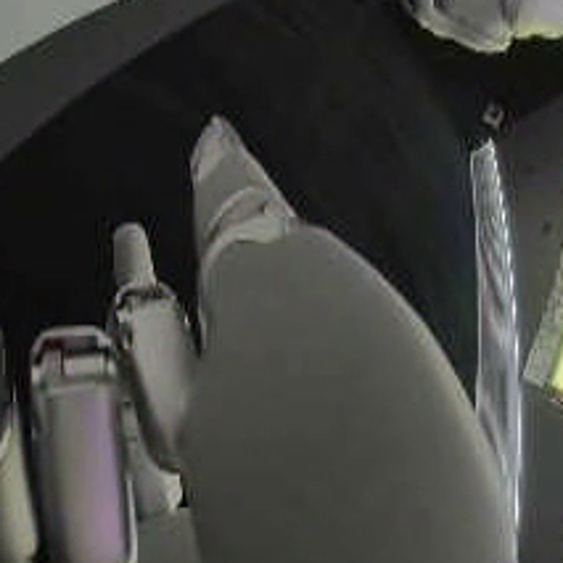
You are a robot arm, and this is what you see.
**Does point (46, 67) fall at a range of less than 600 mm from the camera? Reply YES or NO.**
YES

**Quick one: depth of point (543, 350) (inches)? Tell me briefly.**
Point (543, 350) is at a depth of 18.6 in.

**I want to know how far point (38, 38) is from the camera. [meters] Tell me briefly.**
The distance from the camera to point (38, 38) is 0.197 m.

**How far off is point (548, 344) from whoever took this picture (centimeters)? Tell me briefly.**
Measured from the camera, point (548, 344) is 46.7 cm away.

